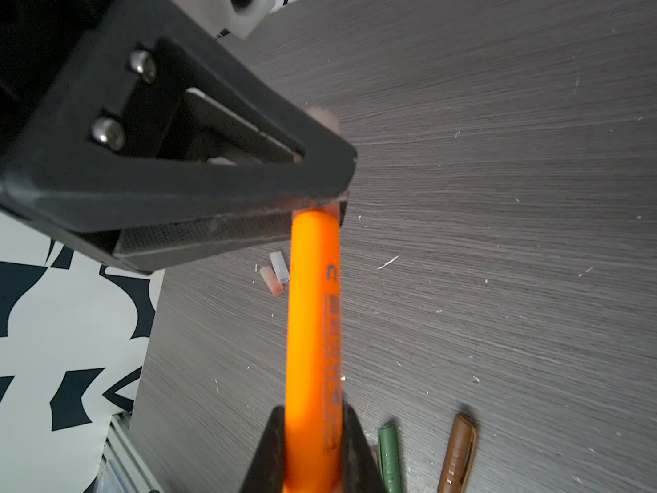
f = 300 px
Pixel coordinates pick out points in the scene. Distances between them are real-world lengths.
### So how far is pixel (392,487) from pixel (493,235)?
Somewhere around 8.3in.

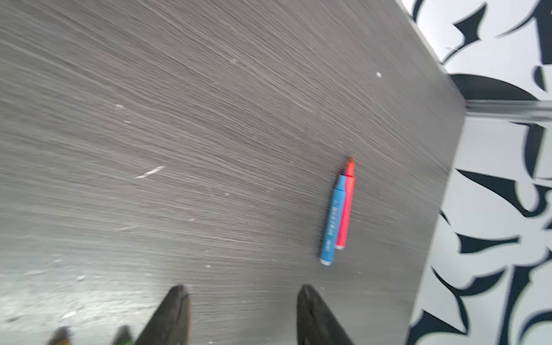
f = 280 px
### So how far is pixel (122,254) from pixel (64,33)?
Somewhere around 6.4in.

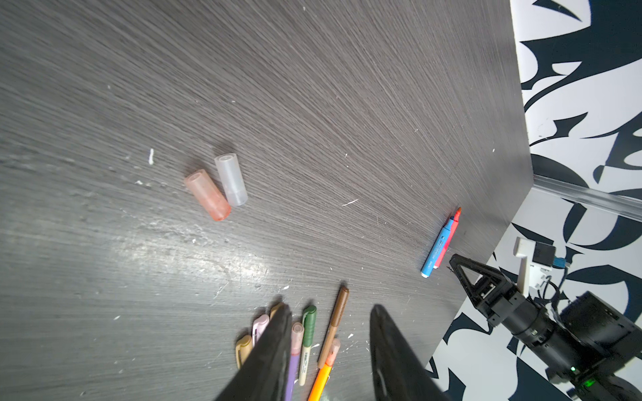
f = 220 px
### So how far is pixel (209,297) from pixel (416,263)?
Somewhere around 13.8in.

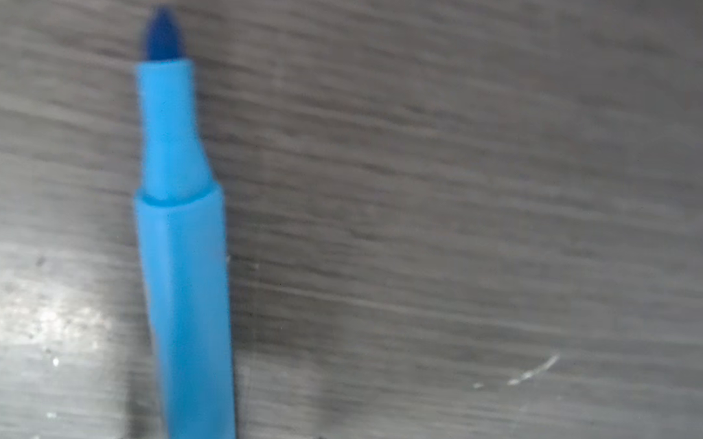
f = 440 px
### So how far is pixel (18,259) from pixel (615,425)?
Somewhere around 5.5in.

